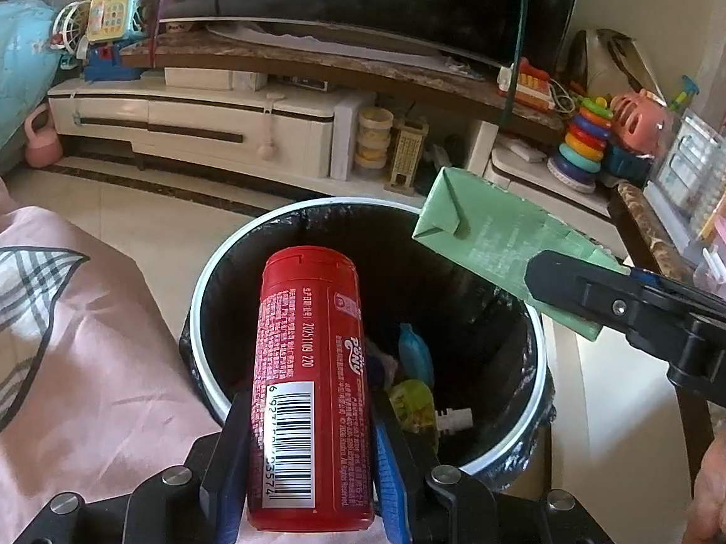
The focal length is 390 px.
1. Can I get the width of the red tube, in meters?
0.030 m
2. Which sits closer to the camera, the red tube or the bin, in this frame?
The red tube
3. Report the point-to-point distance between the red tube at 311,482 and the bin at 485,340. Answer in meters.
0.200 m
